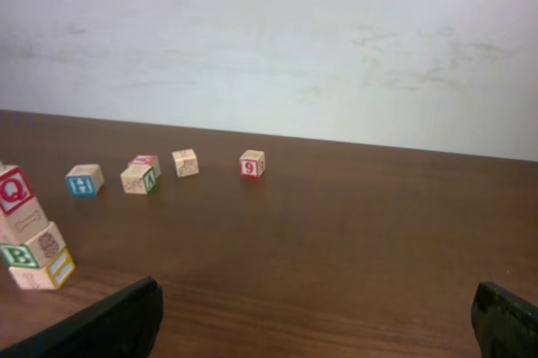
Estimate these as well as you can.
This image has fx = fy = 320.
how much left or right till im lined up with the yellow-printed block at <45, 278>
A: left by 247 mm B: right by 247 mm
A
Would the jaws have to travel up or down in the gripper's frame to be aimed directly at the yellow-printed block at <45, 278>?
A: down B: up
A
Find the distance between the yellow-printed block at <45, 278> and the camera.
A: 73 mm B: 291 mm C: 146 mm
B
